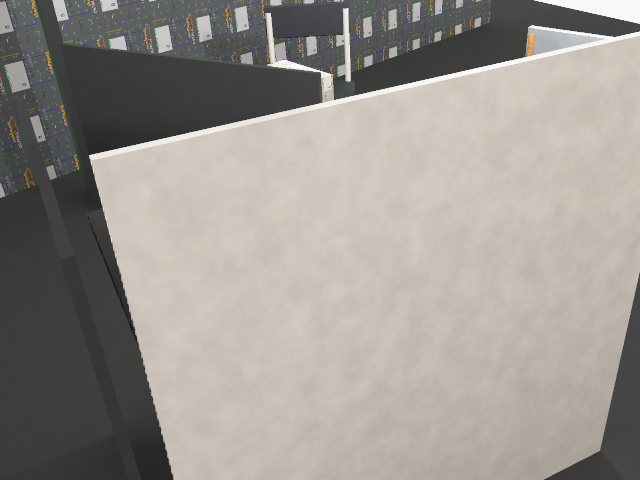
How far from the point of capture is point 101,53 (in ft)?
3.983

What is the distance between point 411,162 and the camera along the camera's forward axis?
1.111 m

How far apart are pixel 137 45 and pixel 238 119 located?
9.731 ft

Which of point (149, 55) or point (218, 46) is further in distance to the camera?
point (218, 46)

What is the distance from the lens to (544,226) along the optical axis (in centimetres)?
133.5

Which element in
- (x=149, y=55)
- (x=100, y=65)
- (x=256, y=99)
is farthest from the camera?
(x=100, y=65)

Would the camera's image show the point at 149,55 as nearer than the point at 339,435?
Yes

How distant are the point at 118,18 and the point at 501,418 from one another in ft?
10.089

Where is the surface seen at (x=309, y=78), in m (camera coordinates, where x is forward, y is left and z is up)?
(1.008, 0.016, 0.245)

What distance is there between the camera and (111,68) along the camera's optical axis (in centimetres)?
121.9

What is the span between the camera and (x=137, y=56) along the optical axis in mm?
1171

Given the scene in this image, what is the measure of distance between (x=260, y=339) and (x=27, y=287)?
1988 millimetres

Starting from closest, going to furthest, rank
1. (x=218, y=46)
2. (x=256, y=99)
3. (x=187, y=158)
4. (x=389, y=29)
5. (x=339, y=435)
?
1. (x=187, y=158)
2. (x=256, y=99)
3. (x=339, y=435)
4. (x=218, y=46)
5. (x=389, y=29)

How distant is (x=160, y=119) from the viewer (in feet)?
3.993

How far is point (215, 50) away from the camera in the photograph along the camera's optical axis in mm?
4168

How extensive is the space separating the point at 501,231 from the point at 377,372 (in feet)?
1.203

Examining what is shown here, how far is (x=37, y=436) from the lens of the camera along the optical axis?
205.0cm

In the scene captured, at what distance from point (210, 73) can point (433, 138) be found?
38.7 cm

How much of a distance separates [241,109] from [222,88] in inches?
1.85

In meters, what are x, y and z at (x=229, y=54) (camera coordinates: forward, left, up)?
(4.252, 0.580, 1.190)

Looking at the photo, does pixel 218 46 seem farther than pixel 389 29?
No

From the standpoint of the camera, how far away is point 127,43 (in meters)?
3.747

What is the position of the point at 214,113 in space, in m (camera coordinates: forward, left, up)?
(1.141, 0.182, 0.218)
